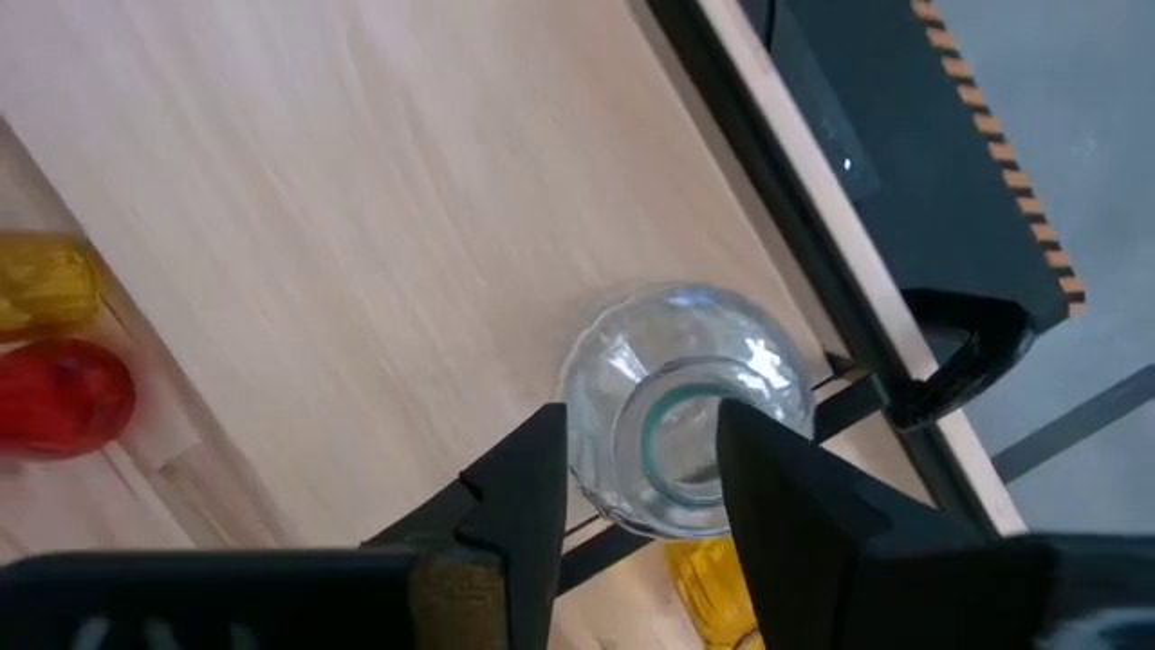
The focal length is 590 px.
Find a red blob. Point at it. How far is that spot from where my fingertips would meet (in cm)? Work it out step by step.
Where the fingertips would meet: pixel (646, 428), depth ≈ 10.9 cm
Red blob: pixel (65, 380), depth ≈ 31.7 cm
Forward = object depth − fingertip depth = 31.7 − 10.9 = 20.8 cm
Right of the fingertips ≈ -29.6 cm
Down from the fingertips ≈ 1.0 cm
Straight-line distance = √(forward² + right² + down²) = √(20.8² + (-29.6)² + 1.0²) = 36.2 cm
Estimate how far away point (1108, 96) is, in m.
1.151
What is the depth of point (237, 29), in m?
0.192
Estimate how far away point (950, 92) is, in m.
1.127
